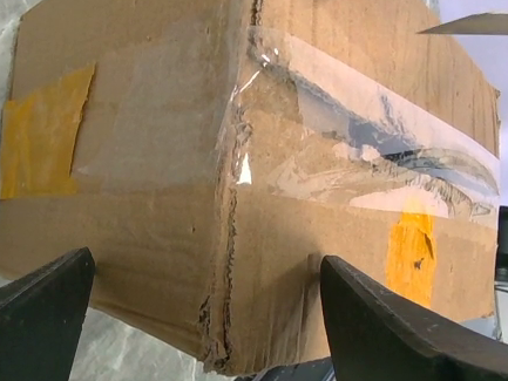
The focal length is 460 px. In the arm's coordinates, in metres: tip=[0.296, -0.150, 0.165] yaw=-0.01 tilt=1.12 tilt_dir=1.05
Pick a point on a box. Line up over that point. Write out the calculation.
Box: at (202, 135)
Spot straight below the gripper: (204, 262)
Error right in the image ≈ -0.015 m
Error up in the image ≈ 0.037 m
Image right, in the arm's axes = (cos(yaw), sin(yaw)) = (cos(-0.01), sin(-0.01)) = (1.000, -0.010)
Image up, in the arm's axes = (-sin(yaw), cos(yaw)) = (0.010, 1.000)
Move = error right × image right + error up × image up = -0.015 × (1.000, -0.010) + 0.037 × (0.010, 1.000) = (-0.015, 0.037) m
Target = tip + move = (0.296, -0.150) + (-0.015, 0.037) = (0.281, -0.113) m
Distance to move = √((-0.015)² + 0.037²) = 0.040 m
Lined up before the move (within 0.02 m)? 0.040 ≥ 0.02, so no
